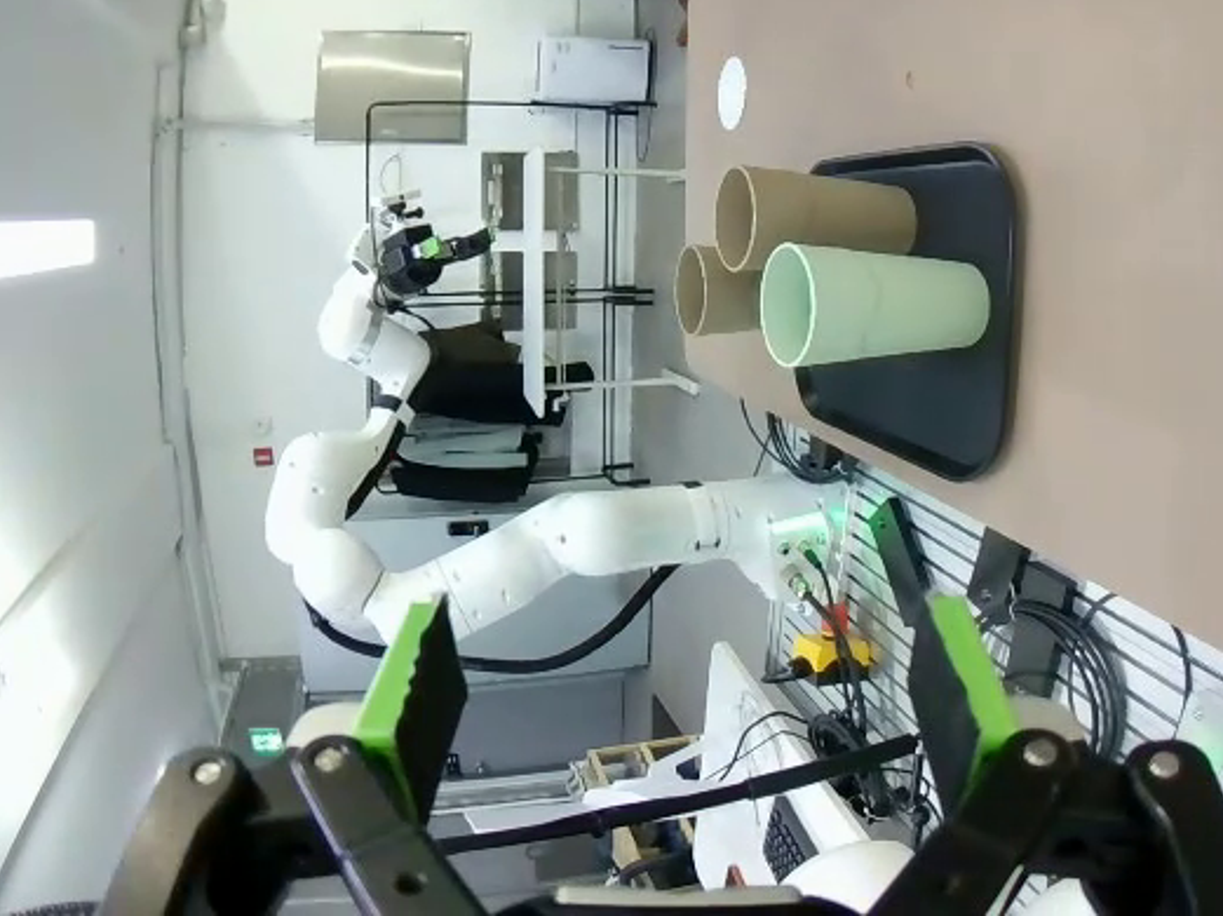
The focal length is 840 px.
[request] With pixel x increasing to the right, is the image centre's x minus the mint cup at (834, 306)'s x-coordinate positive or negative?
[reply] negative
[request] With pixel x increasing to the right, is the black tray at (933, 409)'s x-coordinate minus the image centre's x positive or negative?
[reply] positive
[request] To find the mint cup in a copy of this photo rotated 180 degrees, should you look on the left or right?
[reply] left
